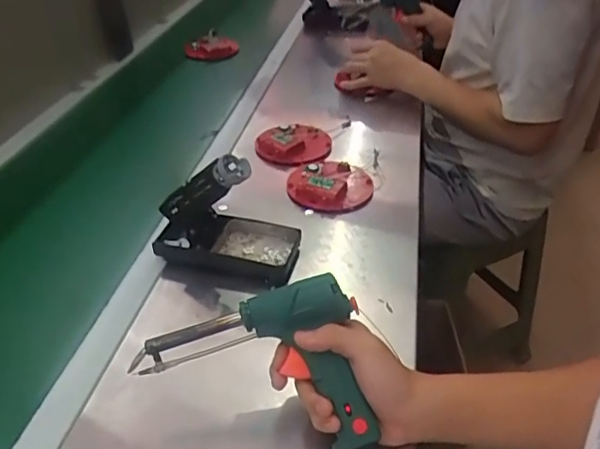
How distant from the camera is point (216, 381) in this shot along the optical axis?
0.527 metres

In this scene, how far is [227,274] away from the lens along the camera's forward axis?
0.635 m

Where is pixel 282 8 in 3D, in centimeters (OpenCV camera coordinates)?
(-8.1, -99.5, 250.0)

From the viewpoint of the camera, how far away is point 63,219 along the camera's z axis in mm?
1093

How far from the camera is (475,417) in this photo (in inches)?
17.81

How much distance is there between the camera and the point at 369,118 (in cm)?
99.5

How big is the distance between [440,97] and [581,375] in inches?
23.85

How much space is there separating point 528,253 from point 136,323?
2.917 ft

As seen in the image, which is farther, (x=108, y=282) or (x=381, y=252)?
(x=108, y=282)

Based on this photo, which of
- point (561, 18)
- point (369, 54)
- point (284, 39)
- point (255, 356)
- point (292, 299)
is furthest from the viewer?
point (284, 39)

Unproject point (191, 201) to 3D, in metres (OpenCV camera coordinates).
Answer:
(-0.126, -0.026, 0.629)

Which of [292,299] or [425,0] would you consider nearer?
[292,299]

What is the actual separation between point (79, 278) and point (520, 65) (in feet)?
3.355

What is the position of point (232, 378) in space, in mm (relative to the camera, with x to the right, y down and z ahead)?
(-66, 151, 530)

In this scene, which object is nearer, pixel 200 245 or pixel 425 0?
pixel 200 245

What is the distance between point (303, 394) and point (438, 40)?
86.9cm

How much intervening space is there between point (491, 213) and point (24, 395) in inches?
39.84

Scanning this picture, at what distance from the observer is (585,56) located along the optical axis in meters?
0.786

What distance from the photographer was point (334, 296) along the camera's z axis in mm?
459

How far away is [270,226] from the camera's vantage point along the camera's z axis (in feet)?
2.203

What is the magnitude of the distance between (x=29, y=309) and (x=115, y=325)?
2.049 ft

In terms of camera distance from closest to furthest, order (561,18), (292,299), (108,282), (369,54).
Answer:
(292,299), (561,18), (369,54), (108,282)

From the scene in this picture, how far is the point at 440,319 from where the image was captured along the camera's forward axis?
1.063 meters
